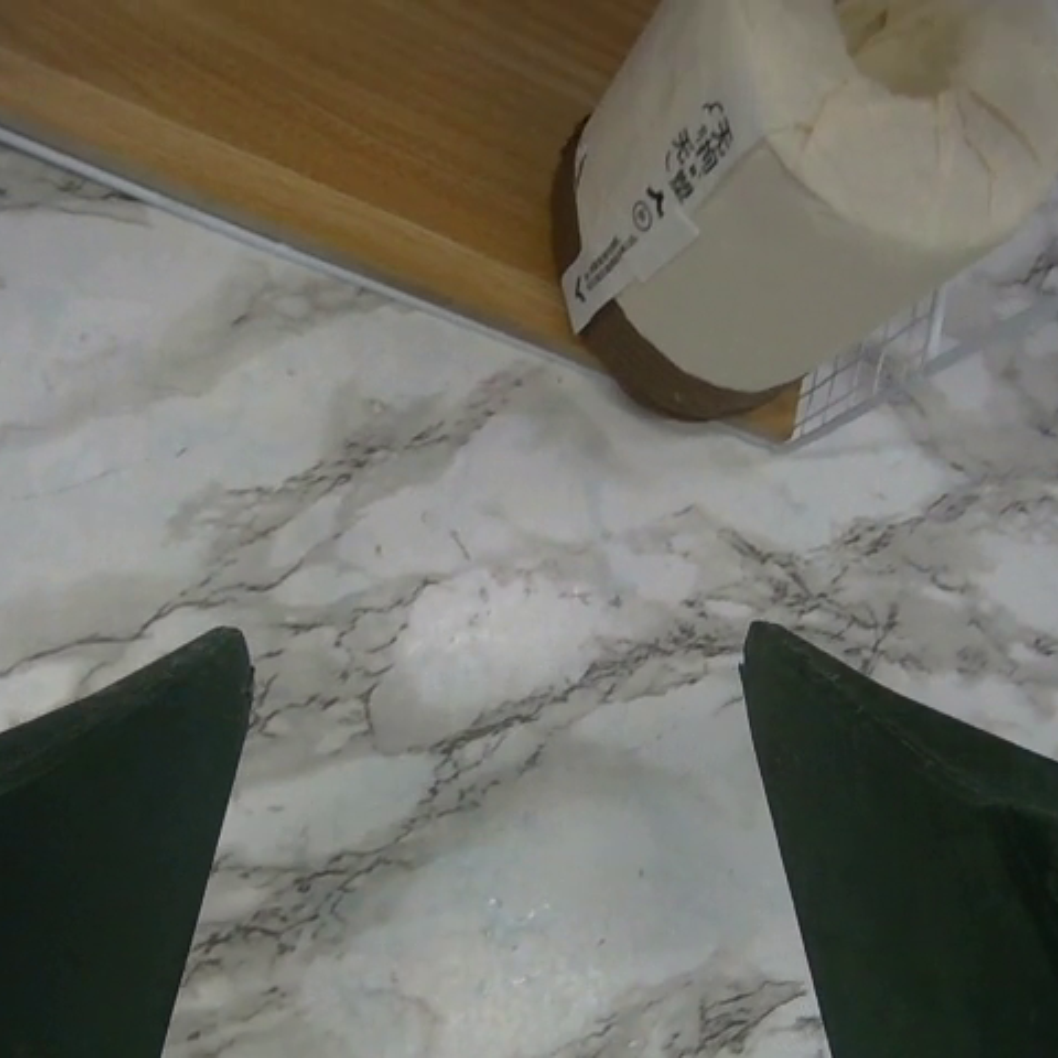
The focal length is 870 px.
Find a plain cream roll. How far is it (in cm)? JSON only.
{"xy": [887, 133], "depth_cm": 19.5}
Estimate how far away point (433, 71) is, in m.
0.30
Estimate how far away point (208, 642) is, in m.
0.14
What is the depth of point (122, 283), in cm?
26.1
